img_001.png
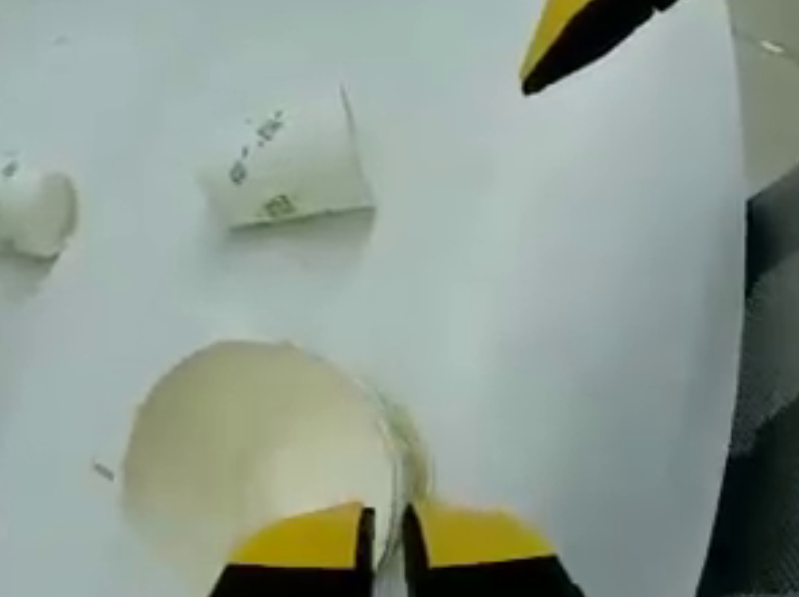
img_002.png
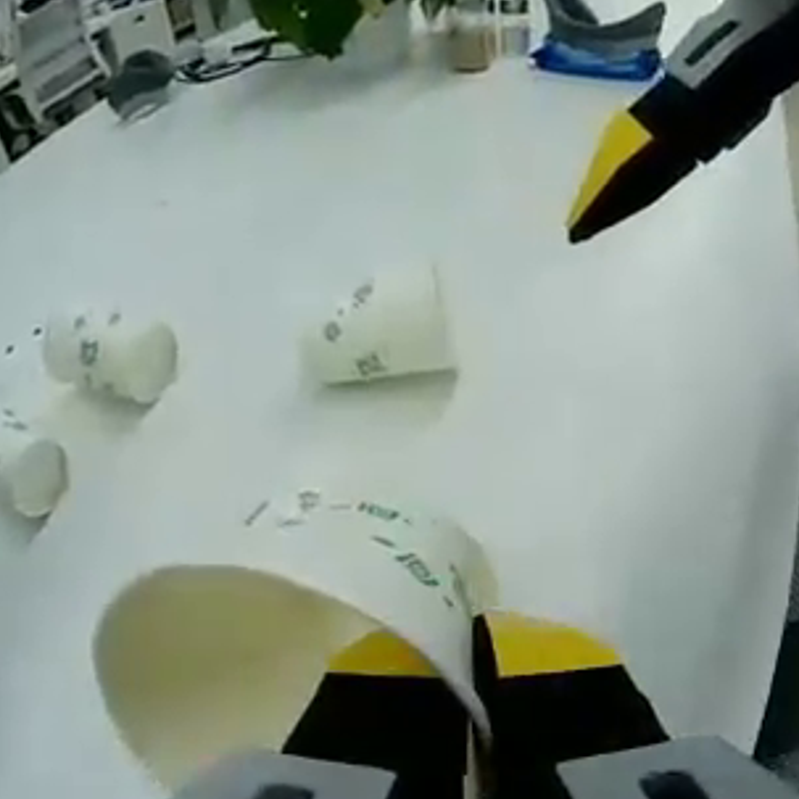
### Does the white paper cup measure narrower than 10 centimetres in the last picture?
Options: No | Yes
Yes

